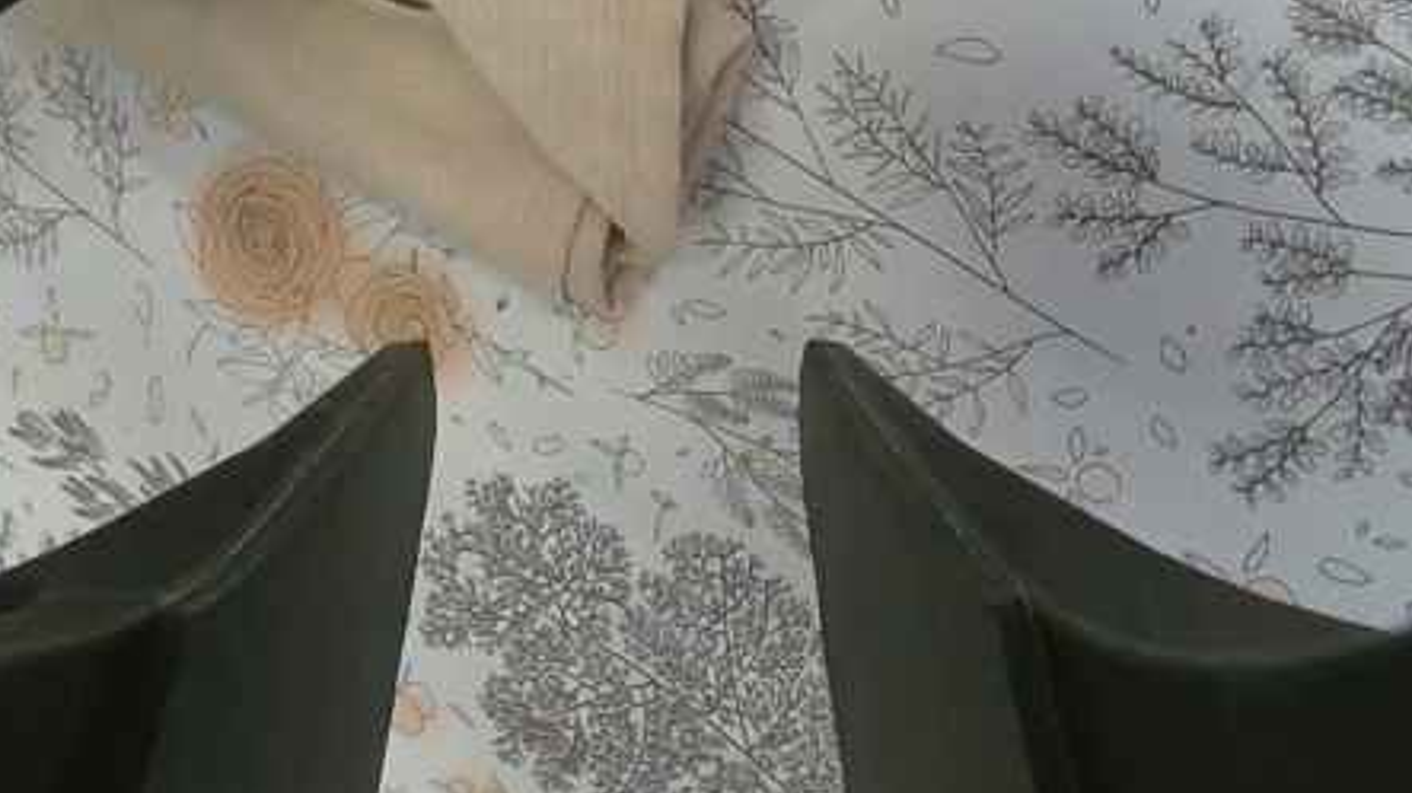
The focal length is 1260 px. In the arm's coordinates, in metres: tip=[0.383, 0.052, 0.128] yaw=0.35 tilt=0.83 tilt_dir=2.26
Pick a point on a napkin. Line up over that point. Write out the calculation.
Napkin: pixel (514, 71)
Where the gripper would land: (813, 252)
Gap right in the image ~ -0.047 m
Gap up in the image ~ 0.036 m
Image right, in the arm's axes = (cos(yaw), sin(yaw)) = (cos(0.35), sin(0.35)) = (0.939, 0.343)
Image up, in the arm's axes = (-sin(yaw), cos(yaw)) = (-0.343, 0.939)
Move = gap right * image right + gap up * image up = -0.047 * (0.939, 0.343) + 0.036 * (-0.343, 0.939) = (-0.056, 0.018) m
Target = tip + move = (0.383, 0.052) + (-0.056, 0.018) = (0.327, 0.070) m
Distance to move = sqrt((-0.056)**2 + 0.018**2) = 0.059 m
Lined up before the move (within 0.02 m)? 0.059 >= 0.02, so no
